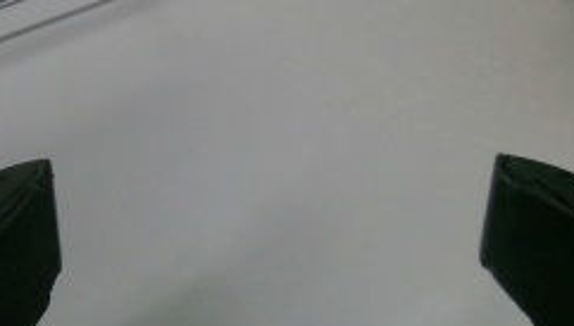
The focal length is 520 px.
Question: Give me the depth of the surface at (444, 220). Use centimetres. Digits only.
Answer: 18

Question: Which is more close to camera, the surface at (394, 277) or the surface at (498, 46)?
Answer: surface at (394, 277)

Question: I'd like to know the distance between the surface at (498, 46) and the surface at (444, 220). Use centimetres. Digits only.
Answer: 11

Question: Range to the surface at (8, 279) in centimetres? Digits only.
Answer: 7

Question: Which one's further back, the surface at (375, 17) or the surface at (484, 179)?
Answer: surface at (375, 17)

